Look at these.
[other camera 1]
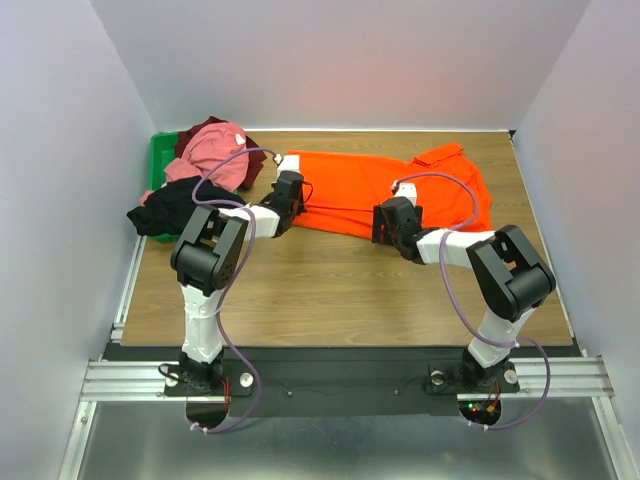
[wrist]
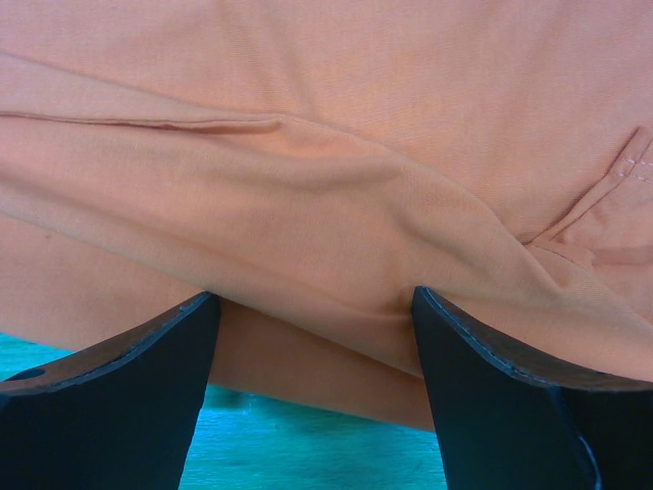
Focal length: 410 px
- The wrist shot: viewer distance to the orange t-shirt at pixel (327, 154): 15 cm.
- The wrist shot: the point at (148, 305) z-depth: 15 cm.
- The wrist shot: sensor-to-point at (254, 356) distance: 15 cm.
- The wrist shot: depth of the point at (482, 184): 15 cm.
